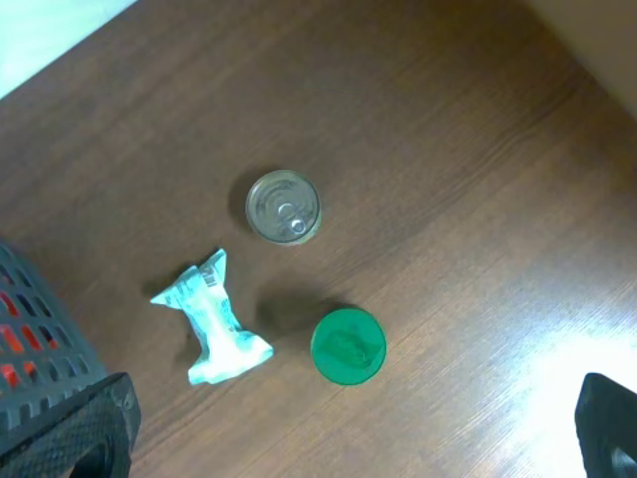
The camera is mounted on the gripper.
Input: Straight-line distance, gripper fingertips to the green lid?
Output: Around 11.1 inches.
